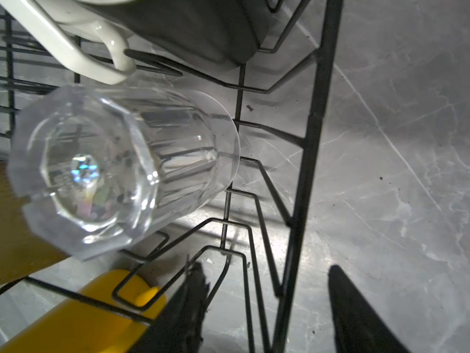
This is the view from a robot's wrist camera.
**If the camera were level and pointing due north, would the glossy white ceramic mug near [47, 12] be toward the west or east?**
West.

**In the camera image, which side of the glossy white ceramic mug near [47, 12], left or right, is the one farther from the gripper?**
Left.

